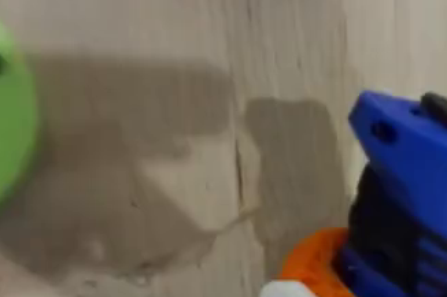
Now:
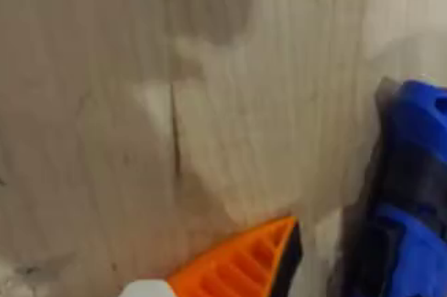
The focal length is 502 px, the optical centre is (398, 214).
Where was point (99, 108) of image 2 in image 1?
[191, 154]
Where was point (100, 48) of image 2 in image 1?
[193, 115]
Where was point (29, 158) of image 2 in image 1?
[149, 187]
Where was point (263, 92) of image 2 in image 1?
[297, 138]
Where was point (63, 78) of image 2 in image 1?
[171, 135]
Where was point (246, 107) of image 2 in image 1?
[285, 149]
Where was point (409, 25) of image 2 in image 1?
[400, 83]
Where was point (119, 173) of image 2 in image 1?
[203, 197]
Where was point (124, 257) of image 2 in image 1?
[206, 258]
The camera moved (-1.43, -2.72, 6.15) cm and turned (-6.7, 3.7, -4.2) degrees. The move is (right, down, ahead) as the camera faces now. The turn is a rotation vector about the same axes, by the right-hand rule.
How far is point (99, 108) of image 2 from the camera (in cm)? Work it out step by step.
In image 1: (191, 154)
Lens distortion: small
With the camera's turn undone = (191, 154) rotated by (6.7, -3.7, 4.2) degrees = (154, 73)
Disparity in x = 154 - 99 = 55 px
Pixels from centre = 154 - 398 = -244 px
Depth = (focal length * move right - pixels from centre * move ahead) / disparity = (502 * (-1.43) - (-244) * 6.15) / 55 = (-717.86 - (-1500.6)) / 55 = 782.74 / 55 = 14.2 cm
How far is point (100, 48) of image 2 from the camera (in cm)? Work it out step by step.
In image 1: (193, 115)
Lens distortion: small
With the camera's turn undone = (193, 115) rotated by (6.7, -3.7, 4.2) degrees = (157, 31)
Disparity in x = 157 - 100 = 57 px
Pixels from centre = 157 - 398 = -241 px
Depth = (focal length * move right - pixels from centre * move ahead) / disparity = (502 * (-1.43) - (-241) * 6.15) / 57 = (-717.86 - (-1482.15)) / 57 = 764.29 / 57 = 13.4 cm
